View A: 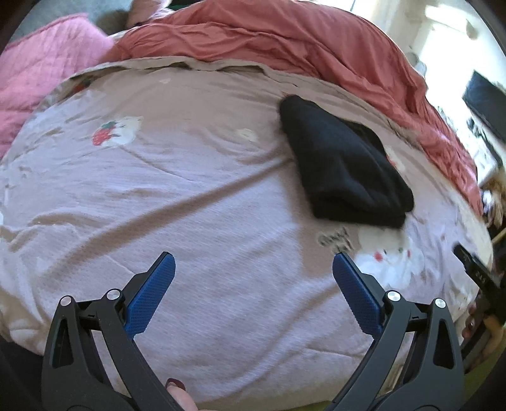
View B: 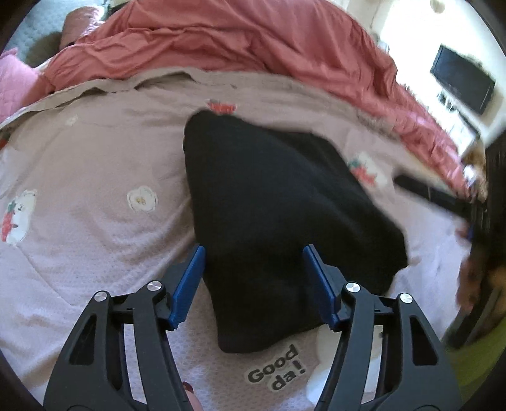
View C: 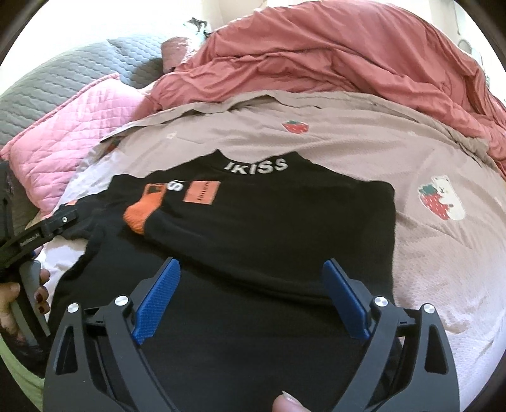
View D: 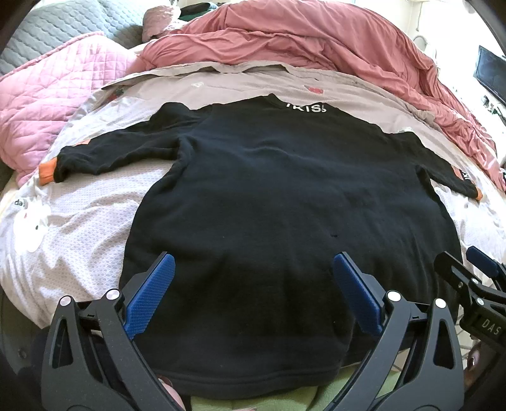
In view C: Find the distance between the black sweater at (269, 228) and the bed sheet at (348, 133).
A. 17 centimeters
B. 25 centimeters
B
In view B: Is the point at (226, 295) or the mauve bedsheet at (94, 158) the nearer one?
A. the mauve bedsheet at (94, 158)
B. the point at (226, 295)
B
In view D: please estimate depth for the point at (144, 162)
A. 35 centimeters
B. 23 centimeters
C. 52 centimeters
B
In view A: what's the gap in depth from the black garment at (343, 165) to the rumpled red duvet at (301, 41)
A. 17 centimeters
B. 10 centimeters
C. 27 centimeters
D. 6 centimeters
C
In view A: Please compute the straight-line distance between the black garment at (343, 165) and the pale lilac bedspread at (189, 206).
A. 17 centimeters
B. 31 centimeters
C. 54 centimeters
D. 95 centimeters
A
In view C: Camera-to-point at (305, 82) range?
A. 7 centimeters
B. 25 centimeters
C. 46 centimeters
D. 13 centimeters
C
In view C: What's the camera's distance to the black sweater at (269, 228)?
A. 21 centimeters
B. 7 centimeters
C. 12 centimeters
A
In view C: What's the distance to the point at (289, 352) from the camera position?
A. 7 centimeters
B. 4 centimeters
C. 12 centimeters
C
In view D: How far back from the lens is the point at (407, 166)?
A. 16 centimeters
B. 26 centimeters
B
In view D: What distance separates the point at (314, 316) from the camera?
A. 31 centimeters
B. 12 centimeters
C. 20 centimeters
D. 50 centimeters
B
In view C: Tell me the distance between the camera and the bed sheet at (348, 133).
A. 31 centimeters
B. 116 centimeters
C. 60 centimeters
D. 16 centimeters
A
